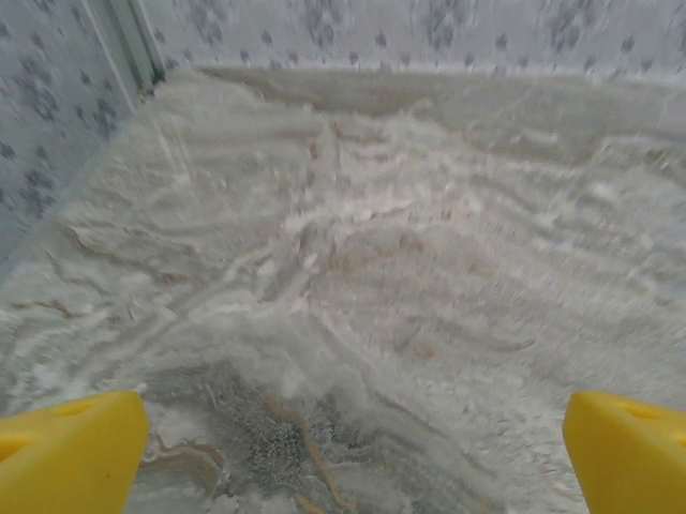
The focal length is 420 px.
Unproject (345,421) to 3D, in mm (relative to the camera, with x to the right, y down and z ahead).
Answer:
(-1, 73, 187)

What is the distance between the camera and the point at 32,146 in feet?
1.108

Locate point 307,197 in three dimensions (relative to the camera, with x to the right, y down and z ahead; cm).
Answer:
(-2.8, -4.1, 28.6)

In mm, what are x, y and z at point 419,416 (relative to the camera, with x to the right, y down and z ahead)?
(32, 71, 187)

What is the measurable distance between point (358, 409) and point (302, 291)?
7.3 centimetres

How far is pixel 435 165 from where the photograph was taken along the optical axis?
305mm

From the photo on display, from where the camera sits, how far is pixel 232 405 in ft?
0.635

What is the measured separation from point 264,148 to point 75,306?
17.0 cm

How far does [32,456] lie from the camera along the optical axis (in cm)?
6.4

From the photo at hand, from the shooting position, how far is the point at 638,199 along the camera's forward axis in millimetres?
275

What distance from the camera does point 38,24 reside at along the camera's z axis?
337 mm

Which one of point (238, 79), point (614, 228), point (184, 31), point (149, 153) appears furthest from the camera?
point (184, 31)

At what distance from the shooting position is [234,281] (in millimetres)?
241

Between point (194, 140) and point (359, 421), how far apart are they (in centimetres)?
25.8

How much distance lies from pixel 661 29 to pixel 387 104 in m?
0.263

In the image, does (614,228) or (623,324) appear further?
(614,228)

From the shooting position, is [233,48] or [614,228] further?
[233,48]

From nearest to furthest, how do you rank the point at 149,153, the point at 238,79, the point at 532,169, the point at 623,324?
1. the point at 623,324
2. the point at 532,169
3. the point at 149,153
4. the point at 238,79

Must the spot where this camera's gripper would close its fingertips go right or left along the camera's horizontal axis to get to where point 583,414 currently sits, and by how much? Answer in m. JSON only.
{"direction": "right", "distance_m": 0.048}

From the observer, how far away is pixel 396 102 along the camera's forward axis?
36.5cm

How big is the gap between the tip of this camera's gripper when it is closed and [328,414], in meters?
0.103

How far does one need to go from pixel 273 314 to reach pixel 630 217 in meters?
0.230

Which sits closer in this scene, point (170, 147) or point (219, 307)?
point (219, 307)

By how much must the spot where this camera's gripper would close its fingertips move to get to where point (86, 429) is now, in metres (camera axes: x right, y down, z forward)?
(-0.049, -0.004, -0.018)

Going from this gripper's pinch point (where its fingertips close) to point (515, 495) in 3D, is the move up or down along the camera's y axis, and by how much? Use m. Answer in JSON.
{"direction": "down", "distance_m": 0.060}

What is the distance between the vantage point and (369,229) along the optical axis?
0.868 ft

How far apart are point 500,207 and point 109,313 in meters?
0.243
